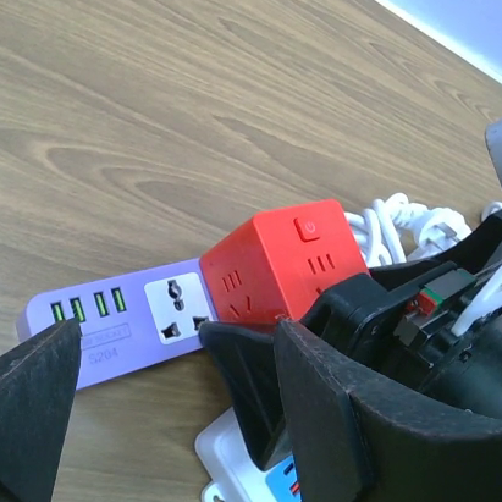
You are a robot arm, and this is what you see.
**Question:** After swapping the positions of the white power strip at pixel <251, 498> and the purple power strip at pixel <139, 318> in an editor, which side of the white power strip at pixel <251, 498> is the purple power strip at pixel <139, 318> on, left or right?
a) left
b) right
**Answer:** b)

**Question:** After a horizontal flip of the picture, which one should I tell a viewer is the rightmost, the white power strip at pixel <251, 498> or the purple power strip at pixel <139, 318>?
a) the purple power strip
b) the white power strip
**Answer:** a)

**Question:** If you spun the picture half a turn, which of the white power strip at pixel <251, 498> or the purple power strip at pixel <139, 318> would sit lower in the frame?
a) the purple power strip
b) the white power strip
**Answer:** a)

